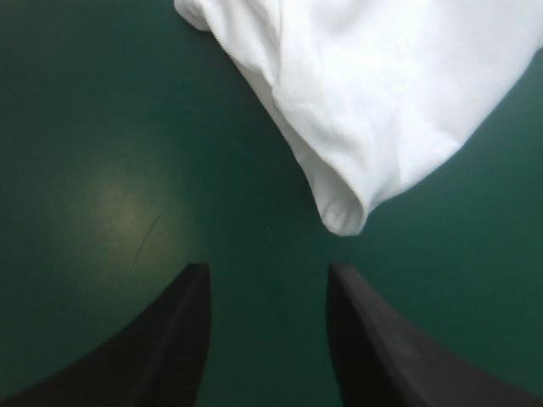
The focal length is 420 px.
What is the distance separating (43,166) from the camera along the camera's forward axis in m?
0.213

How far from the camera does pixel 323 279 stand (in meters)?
0.226

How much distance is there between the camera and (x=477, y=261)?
0.222 meters

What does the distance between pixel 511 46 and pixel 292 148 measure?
103 mm

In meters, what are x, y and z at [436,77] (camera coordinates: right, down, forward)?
(0.075, -0.047, 0.188)

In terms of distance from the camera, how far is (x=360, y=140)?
0.165 metres

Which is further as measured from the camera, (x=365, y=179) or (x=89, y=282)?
(x=89, y=282)

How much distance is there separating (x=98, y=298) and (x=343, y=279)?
0.170 m

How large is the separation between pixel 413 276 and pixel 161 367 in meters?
0.181

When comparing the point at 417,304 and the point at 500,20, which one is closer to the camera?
the point at 500,20

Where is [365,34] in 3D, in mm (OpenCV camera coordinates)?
(40, -62, 175)

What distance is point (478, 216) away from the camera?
21.7 cm

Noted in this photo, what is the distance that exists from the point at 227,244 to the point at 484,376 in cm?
16.4

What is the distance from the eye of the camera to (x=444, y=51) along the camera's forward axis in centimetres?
18.6

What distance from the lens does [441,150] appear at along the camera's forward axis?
0.187 meters

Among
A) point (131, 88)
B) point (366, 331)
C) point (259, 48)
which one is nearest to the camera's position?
point (366, 331)

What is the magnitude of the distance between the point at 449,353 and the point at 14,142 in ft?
0.700

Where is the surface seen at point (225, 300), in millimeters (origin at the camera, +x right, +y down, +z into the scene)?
(-23, 64, 228)

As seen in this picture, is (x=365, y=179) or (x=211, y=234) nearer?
(x=365, y=179)

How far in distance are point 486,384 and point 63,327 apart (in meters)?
0.228

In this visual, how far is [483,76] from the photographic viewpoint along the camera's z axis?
188 mm

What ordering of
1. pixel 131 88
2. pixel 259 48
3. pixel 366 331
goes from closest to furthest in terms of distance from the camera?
pixel 366 331 < pixel 259 48 < pixel 131 88

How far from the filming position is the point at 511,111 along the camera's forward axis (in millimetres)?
205
